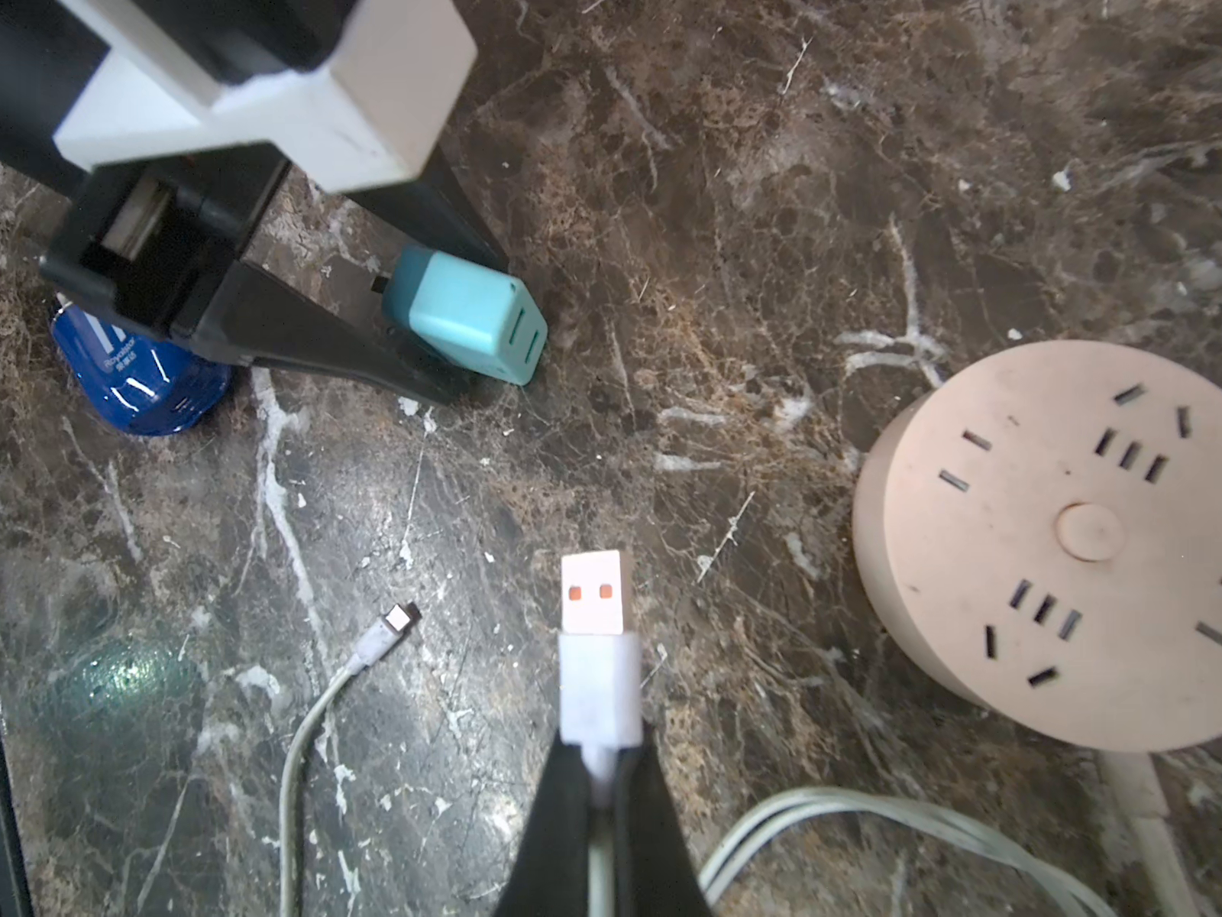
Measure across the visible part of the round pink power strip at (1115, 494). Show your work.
Actual size ~ 9.9 cm
Edge pixels: (1012, 717), (1176, 365)
Size in the image = sqrt((1176 - 1012)**2 + (717 - 365)**2) = 388 px
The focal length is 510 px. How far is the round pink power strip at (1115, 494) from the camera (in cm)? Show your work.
Distance from the camera = focal length * actual size / size in the image = 510 * 9.9 / 388 = 13.0 cm
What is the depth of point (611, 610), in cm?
8.2
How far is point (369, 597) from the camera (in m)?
0.197
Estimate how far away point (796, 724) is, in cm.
16.4
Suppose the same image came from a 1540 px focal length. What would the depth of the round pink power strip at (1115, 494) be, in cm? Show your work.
Distance from the camera = focal length * actual size / size in the image = 1540 * 9.9 / 388 = 39.3 cm
